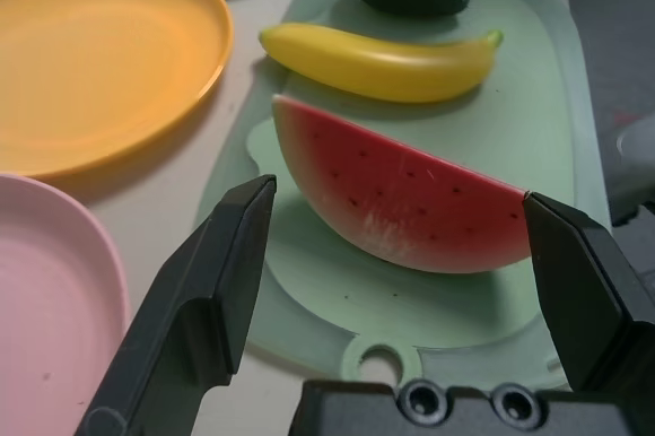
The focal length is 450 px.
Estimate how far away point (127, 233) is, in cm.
23.1
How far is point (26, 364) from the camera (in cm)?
18.9
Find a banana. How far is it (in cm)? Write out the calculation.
Pixel: (355, 63)
Edge pixels: (275, 59), (490, 68)
Apparent size = √((490 - 275)² + (68 - 59)²) = 215 px
Actual size ≈ 13.9 cm
Distance = focal length × actual size / apparent size = 450 × 13.9 / 215 = 29.1 cm
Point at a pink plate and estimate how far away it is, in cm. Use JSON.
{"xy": [63, 293], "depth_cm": 20.6}
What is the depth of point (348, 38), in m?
0.28
